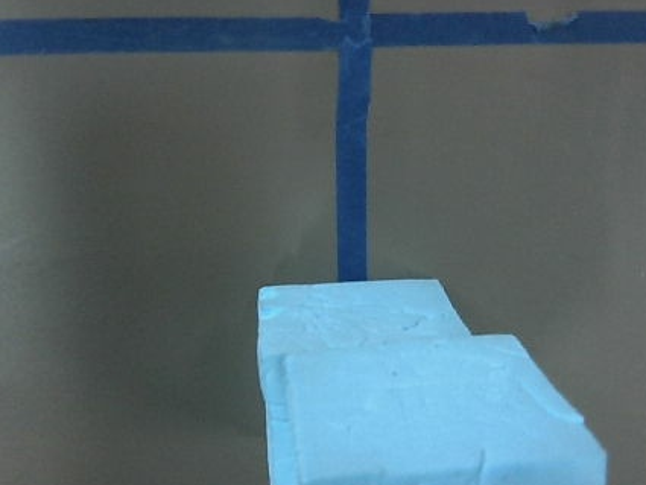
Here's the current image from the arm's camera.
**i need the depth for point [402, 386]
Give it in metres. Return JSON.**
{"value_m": 0.160}

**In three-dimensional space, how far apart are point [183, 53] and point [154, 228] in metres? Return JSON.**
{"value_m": 0.055}

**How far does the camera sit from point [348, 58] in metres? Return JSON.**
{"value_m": 0.218}

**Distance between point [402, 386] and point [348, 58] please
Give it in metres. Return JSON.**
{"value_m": 0.107}

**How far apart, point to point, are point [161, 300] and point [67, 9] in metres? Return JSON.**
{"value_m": 0.092}

